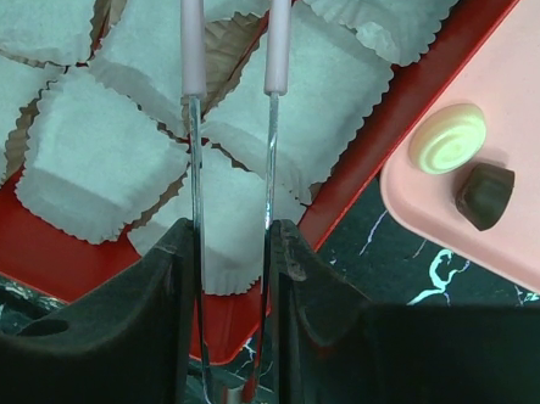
Operator: Of the left or right border of the picture, which does the chocolate at <486, 186> sit away from?
Robot: left
Operator: Was the camera aimed too far left to have the chocolate at <486, 186> centred?
Robot: yes
